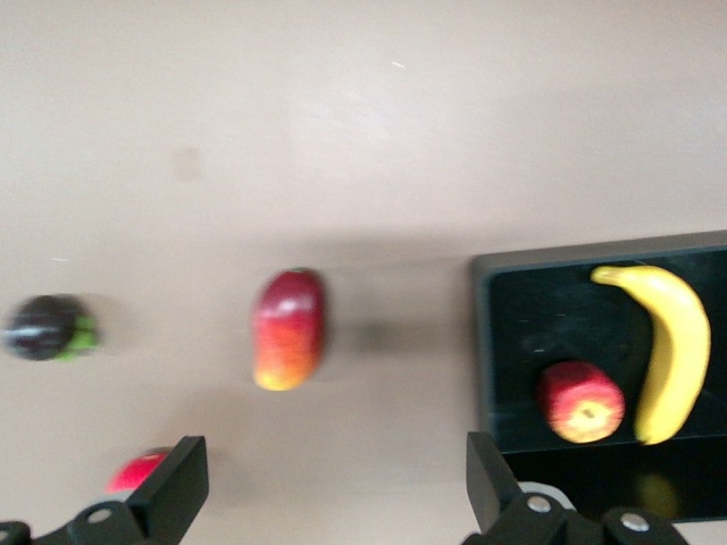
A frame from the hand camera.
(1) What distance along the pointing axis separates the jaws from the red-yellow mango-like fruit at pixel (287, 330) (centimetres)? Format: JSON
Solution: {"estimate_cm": 22.5}
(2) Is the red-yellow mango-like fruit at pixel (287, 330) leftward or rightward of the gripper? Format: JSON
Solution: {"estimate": "left"}
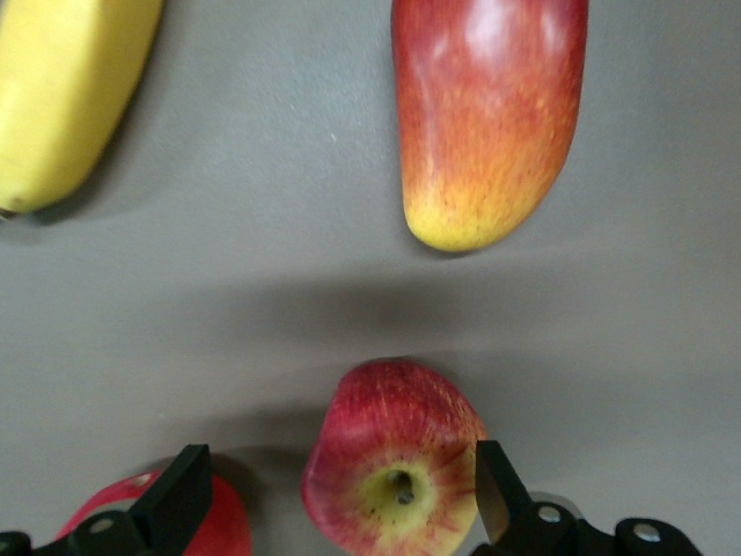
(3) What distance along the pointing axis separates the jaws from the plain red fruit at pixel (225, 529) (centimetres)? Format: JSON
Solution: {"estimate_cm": 1.4}
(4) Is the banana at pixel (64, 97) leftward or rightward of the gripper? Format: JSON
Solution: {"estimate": "left"}
